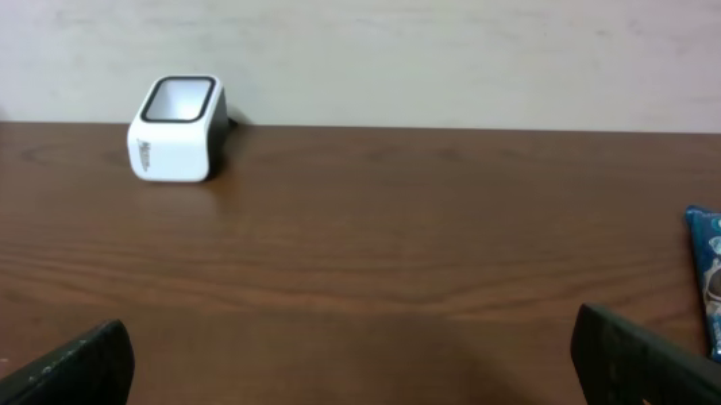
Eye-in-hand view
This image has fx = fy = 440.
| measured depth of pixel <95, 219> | 16 inches |
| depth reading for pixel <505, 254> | 15 inches |
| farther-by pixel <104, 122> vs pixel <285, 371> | 13 inches |
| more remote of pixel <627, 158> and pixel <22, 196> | pixel <627, 158> |
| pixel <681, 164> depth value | 21 inches |
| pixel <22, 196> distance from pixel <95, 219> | 4 inches |
